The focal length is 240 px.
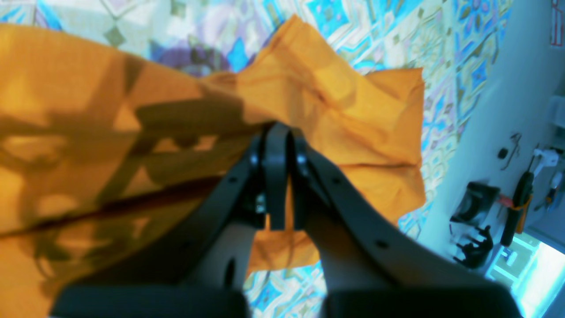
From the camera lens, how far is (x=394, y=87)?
199 millimetres

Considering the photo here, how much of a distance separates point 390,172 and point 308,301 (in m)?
0.183

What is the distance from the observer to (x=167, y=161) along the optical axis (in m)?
0.131

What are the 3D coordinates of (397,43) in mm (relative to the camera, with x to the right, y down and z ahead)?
(99, -99, 205)

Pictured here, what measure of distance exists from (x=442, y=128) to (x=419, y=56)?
0.113 metres

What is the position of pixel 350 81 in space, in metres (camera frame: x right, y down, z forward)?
(0.048, -0.054, 0.168)

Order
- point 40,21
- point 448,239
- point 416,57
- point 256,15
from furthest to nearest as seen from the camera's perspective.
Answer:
1. point 448,239
2. point 416,57
3. point 256,15
4. point 40,21

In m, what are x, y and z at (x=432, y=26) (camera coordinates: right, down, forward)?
(0.139, -0.122, 0.219)

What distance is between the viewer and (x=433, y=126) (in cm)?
28.4

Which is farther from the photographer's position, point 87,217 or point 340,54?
point 340,54

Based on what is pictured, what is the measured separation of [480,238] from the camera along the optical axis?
484 mm

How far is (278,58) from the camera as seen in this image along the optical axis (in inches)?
5.57

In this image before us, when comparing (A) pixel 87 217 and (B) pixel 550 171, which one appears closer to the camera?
(A) pixel 87 217

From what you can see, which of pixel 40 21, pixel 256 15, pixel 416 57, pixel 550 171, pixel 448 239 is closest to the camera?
pixel 40 21

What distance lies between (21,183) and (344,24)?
203 mm

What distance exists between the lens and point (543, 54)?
0.379 m

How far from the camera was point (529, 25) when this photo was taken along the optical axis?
0.320 meters

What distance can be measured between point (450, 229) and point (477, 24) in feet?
1.125

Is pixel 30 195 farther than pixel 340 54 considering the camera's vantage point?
No

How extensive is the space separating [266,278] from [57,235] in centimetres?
17.1

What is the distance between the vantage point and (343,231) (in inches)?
2.56

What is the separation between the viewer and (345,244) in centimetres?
6.4

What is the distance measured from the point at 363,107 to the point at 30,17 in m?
0.187
